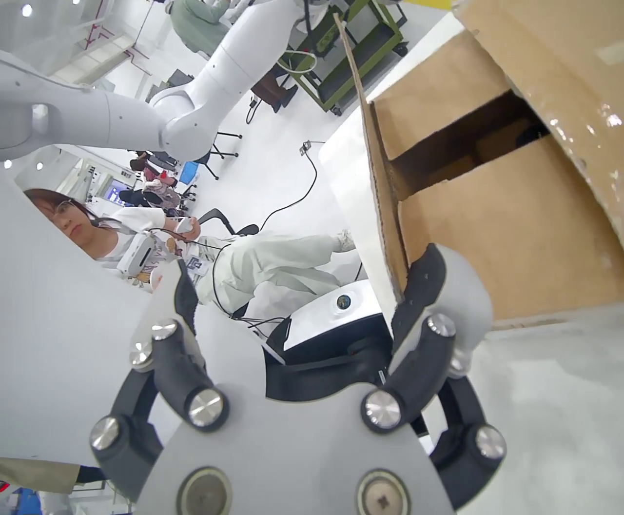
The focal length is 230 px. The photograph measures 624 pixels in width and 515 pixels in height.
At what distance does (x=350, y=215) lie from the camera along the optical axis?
51.7 cm

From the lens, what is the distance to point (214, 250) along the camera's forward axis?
1029 millimetres

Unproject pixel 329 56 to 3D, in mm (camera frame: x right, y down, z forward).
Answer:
(213, -1390, 1599)

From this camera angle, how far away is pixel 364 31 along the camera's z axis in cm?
144.4

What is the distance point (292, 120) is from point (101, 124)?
8.003ft

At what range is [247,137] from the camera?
3.283m

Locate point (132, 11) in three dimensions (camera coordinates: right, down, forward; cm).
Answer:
(-307.2, -440.2, 384.1)

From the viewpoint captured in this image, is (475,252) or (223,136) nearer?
(475,252)

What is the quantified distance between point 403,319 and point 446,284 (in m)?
0.022

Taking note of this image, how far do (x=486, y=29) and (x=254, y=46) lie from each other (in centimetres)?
32.2

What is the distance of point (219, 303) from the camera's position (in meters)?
0.895

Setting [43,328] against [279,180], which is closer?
[43,328]

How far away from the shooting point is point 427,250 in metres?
0.098

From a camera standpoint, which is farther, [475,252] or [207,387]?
[475,252]

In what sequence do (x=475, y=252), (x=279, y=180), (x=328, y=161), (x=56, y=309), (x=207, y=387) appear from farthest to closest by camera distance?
(x=279, y=180), (x=328, y=161), (x=56, y=309), (x=475, y=252), (x=207, y=387)

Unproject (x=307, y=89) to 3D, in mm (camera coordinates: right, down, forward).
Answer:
(47, -1108, 1572)

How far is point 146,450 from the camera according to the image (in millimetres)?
61

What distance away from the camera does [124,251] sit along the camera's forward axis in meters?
0.901

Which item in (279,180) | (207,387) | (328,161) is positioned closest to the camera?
(207,387)

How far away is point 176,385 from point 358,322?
0.664 metres

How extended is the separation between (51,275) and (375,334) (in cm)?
70.7

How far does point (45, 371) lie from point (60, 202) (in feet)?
2.690

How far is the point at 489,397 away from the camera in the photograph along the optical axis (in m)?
0.246
